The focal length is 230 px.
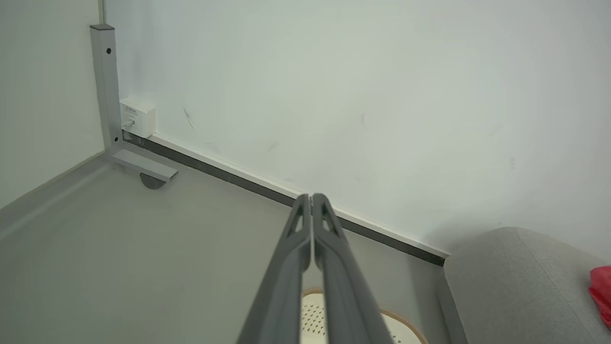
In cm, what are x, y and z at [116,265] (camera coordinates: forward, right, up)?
(47.9, -40.4, -17.9)

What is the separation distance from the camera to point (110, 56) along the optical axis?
1.581ft

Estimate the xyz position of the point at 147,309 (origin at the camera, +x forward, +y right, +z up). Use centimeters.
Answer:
(44.2, -31.2, -25.1)

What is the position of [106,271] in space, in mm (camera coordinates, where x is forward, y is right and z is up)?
(464, -415, -185)

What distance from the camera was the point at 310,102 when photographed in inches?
24.14

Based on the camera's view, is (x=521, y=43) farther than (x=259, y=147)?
No

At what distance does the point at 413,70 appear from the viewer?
1.759 feet

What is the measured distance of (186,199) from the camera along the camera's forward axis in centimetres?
67.7

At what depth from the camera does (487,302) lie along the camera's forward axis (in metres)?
0.515

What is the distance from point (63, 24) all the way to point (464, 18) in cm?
77.0

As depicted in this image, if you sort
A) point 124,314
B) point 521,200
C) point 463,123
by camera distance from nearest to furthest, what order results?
point 124,314, point 463,123, point 521,200

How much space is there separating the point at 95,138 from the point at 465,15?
89.3cm

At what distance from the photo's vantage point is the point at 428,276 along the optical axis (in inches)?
31.28

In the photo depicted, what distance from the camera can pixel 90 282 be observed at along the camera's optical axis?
0.438m

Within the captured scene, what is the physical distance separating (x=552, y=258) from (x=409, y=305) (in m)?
0.365

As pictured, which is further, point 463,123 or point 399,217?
point 399,217

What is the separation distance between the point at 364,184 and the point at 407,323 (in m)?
0.386

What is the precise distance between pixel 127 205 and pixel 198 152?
0.826 ft

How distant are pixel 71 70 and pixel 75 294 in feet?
1.421

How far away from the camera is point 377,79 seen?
558mm

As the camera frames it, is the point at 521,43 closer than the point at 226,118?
Yes

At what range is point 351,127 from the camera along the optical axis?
633 mm

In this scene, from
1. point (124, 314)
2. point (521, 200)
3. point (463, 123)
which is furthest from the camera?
point (521, 200)
